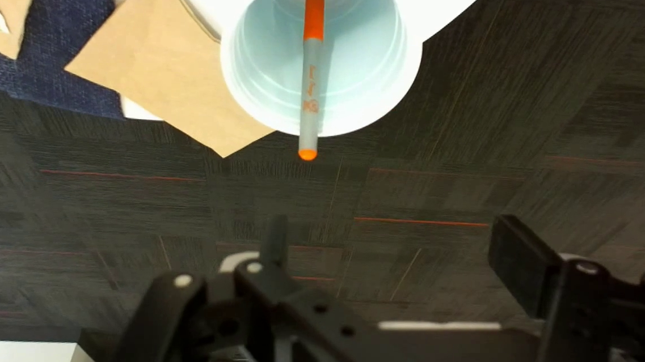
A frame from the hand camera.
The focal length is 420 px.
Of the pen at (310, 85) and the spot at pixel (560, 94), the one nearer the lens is the pen at (310, 85).
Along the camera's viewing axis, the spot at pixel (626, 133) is 1.4 m out.
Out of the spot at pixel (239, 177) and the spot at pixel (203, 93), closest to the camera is the spot at pixel (203, 93).
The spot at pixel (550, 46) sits 1.2 m from the camera.
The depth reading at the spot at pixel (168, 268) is 2.1 m.
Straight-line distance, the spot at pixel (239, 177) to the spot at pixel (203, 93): 1.2 m.
